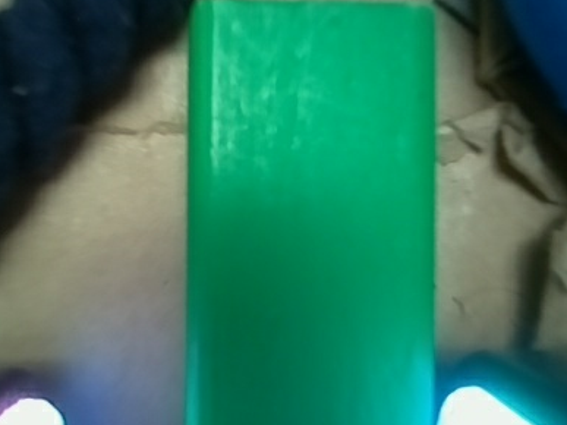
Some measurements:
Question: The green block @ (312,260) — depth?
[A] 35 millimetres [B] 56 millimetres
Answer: [B] 56 millimetres

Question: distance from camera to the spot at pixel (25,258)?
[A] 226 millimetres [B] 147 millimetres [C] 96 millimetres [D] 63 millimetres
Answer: [D] 63 millimetres

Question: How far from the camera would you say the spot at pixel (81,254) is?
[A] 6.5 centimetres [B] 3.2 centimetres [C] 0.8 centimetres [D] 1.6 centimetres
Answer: [A] 6.5 centimetres

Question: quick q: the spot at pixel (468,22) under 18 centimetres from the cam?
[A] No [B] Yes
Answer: [B] Yes

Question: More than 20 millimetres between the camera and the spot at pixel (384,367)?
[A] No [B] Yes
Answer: [B] Yes

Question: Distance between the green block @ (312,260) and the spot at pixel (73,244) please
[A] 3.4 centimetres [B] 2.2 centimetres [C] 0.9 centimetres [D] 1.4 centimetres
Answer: [A] 3.4 centimetres

